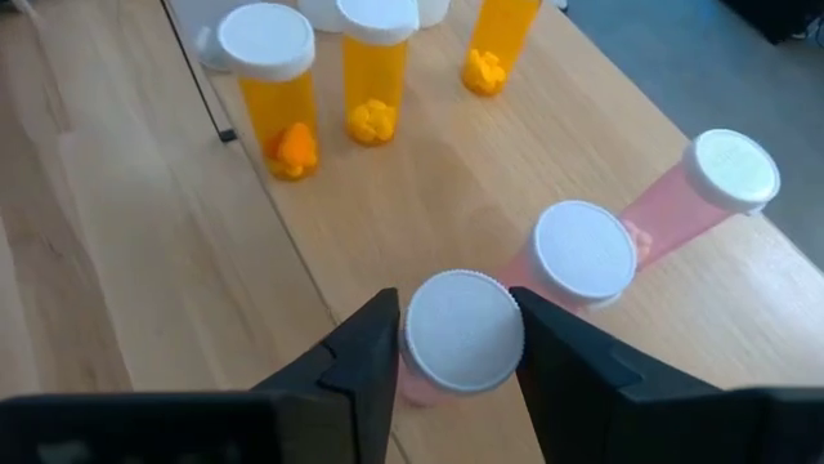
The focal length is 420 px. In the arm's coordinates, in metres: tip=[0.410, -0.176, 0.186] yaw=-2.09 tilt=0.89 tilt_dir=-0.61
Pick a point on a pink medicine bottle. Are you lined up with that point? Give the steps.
Pink medicine bottle: at (458, 338)
Going straight down, the gripper lands at: (460, 302)
Gap right in the image ≈ -0.004 m
Gap up in the image ≈ -0.014 m
Image right, in the arm's axes = (cos(yaw), sin(yaw)) = (cos(-2.09), sin(-2.09)) = (-0.496, -0.868)
Image up, in the arm's axes = (-sin(yaw), cos(yaw)) = (0.868, -0.496)
Move = gap right * image right + gap up * image up = -0.004 * (-0.496, -0.868) + (-0.014) * (0.868, -0.496) = (-0.010, 0.010) m
Goal = tip + move = (0.410, -0.176) + (-0.010, 0.010) = (0.400, -0.166) m
Distance to move = sqrt((-0.010)^2 + 0.010^2) = 0.014 m
Lined up (within 0.02 m)? 0.014 < 0.02, so yes
